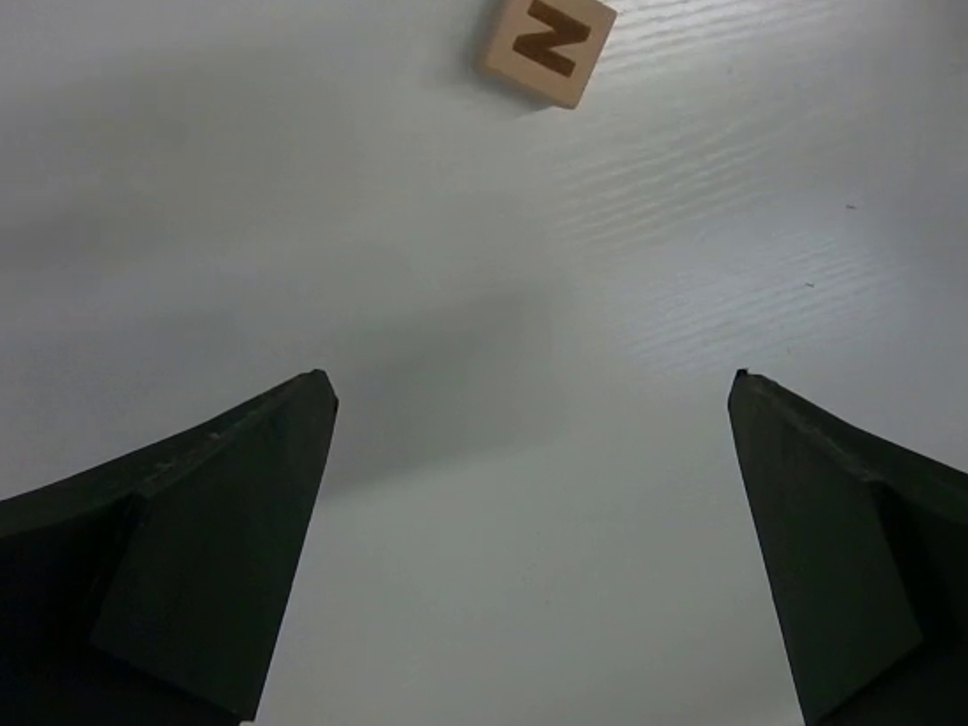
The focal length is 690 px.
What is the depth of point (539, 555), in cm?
27.9
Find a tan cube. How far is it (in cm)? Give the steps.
Location: (550, 29)
Endpoints: (499, 15), (597, 58)
Size in the image = sqrt((597 - 499)**2 + (58 - 15)**2) = 107 px
Actual size ~ 3.0 cm
Distance = focal length * actual size / size in the image = 690 * 3.0 / 107 = 19.3 cm
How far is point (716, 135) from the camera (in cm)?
24.1
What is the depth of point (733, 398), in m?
0.148
